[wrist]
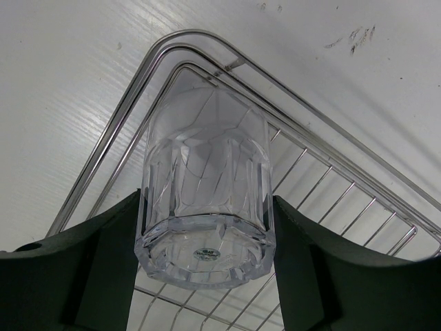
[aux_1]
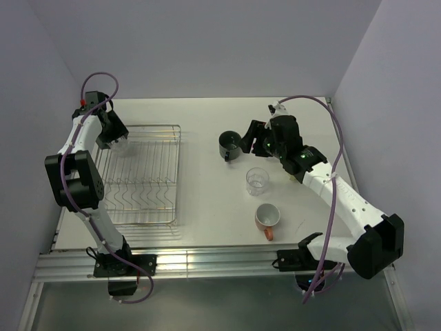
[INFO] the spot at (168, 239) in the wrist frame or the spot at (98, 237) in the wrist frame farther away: the spot at (168, 239) in the wrist frame
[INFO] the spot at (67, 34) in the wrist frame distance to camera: 19cm
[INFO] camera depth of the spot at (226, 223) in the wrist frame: 11cm
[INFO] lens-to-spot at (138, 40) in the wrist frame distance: 20cm
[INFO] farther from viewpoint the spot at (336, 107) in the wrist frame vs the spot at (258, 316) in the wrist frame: the spot at (258, 316) in the wrist frame
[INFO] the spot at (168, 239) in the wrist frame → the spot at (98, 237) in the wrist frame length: 3cm
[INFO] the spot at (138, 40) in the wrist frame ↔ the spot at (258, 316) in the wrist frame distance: 32cm
